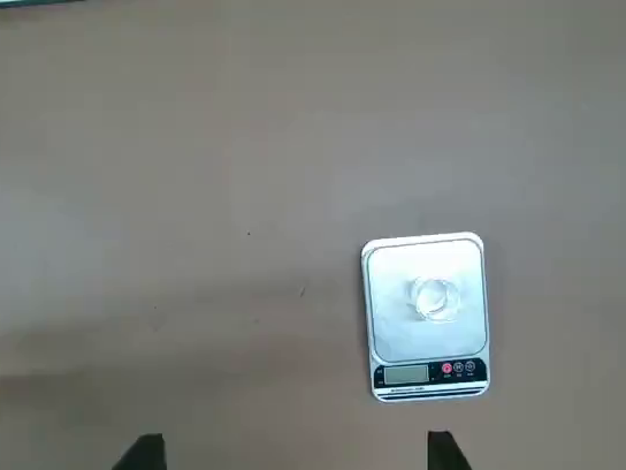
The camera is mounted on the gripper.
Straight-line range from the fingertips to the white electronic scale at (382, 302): 38.5cm.
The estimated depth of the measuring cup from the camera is 52.7cm.
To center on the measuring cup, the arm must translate right.
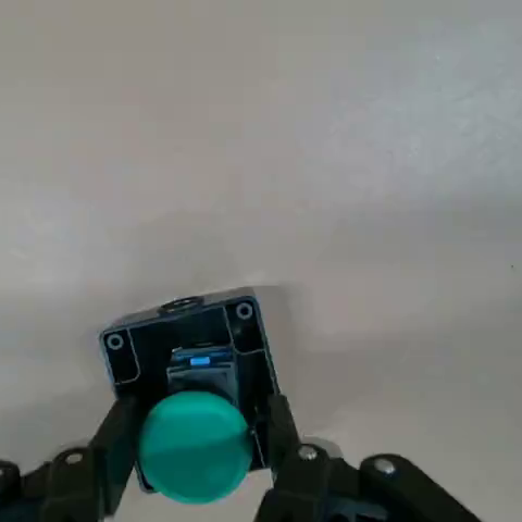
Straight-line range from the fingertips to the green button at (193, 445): 1.4cm.
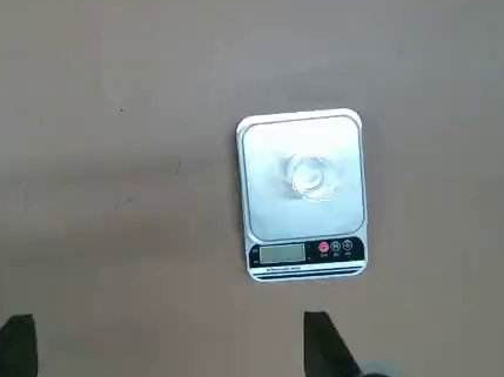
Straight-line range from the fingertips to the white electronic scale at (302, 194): 39.7cm.
